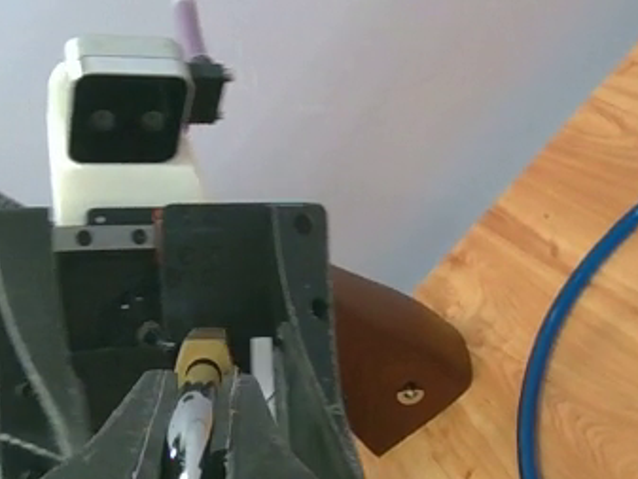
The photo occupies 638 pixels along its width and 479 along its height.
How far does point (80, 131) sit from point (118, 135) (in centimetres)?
1.4

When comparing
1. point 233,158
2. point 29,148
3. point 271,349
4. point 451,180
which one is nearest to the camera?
point 271,349

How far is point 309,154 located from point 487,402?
283 millimetres

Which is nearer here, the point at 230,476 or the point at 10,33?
the point at 230,476

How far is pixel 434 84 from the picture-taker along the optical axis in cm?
78.4

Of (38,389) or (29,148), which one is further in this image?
(29,148)

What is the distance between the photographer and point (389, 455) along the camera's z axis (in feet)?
2.19

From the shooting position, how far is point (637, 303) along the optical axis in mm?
586

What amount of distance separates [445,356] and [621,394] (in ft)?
0.47

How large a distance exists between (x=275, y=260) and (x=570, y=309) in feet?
1.30

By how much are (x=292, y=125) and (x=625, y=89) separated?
0.29 meters

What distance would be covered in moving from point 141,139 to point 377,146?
51.3 cm

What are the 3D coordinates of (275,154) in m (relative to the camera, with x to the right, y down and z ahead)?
(-0.043, -0.078, 0.760)

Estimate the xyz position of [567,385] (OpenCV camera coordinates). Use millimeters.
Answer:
(170, 102, 583)

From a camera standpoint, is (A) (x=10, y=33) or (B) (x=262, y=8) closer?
(A) (x=10, y=33)

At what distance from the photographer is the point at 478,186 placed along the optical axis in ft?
2.72

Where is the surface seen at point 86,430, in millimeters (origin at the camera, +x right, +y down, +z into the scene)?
(-67, 55, 224)

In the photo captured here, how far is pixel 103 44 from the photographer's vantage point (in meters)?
0.28

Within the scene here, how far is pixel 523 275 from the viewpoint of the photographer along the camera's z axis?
0.69 m

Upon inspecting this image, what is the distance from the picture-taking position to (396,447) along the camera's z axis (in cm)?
66.7

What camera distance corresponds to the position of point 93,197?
291mm

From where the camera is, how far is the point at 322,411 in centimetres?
25.1

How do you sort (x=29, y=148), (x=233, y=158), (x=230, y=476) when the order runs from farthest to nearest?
(x=233, y=158) > (x=29, y=148) > (x=230, y=476)
